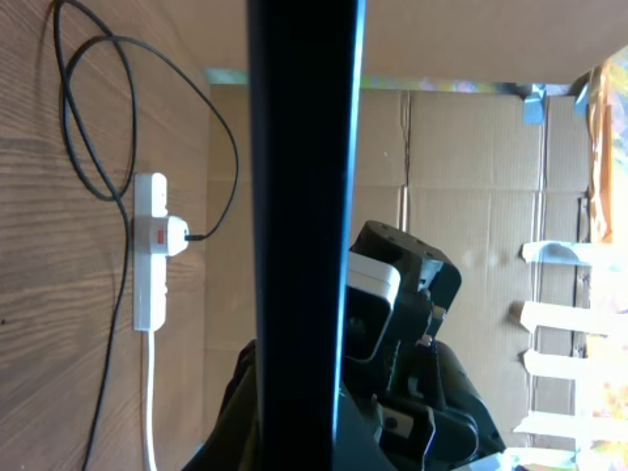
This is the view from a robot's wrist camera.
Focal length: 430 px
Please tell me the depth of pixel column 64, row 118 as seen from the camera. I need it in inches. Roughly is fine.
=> Roughly 15 in
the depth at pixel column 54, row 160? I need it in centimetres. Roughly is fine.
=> Roughly 36 cm
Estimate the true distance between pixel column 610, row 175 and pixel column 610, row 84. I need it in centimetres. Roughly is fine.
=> Roughly 20 cm
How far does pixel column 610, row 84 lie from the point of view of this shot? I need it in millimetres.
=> Roughly 948 mm
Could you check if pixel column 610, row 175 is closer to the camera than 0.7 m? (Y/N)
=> N
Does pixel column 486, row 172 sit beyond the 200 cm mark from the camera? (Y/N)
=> N
